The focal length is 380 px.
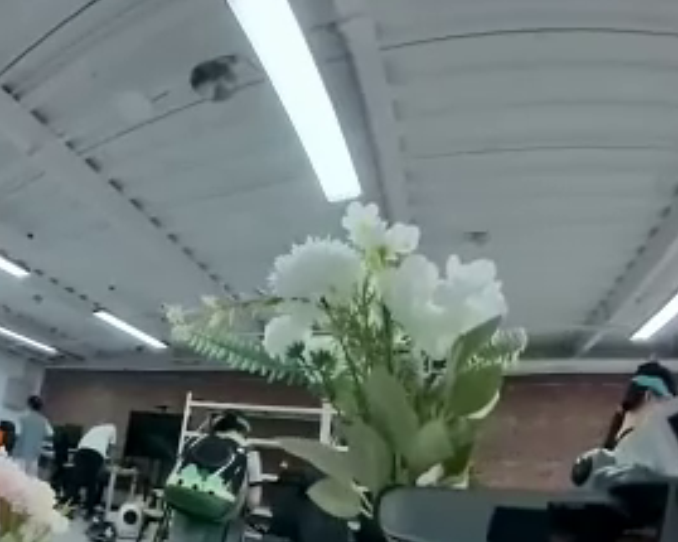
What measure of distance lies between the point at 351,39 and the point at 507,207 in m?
1.620

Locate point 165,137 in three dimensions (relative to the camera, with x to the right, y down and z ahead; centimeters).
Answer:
(-101.0, -85.8, 217.9)

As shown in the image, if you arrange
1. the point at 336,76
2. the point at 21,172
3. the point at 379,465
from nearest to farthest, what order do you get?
the point at 379,465, the point at 336,76, the point at 21,172

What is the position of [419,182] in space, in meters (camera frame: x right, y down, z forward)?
(0.515, -0.563, 2.527)

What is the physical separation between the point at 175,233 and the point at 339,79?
1.883 meters

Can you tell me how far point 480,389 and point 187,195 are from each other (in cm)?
276.9

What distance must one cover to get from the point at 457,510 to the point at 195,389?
14.959 ft

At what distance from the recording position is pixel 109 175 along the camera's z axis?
7.917 feet

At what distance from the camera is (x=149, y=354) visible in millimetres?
4198

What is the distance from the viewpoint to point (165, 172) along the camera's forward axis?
95.68 inches

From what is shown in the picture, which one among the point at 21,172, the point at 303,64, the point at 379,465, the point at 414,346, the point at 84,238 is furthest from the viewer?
the point at 84,238

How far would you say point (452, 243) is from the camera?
306.5 cm

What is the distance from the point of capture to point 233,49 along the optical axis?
1742 millimetres

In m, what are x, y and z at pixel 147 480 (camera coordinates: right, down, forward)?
(-2.250, 2.482, 3.689)

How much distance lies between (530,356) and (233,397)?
140.95 inches

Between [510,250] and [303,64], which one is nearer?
[303,64]

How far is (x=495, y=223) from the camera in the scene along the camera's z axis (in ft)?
9.272

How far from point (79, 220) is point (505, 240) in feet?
11.161

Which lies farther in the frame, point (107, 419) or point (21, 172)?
point (107, 419)

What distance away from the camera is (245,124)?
214.2 centimetres

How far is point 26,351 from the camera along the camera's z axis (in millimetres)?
3914

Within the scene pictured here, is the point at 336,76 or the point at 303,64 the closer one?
the point at 303,64

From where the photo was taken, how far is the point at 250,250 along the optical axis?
3.270 meters
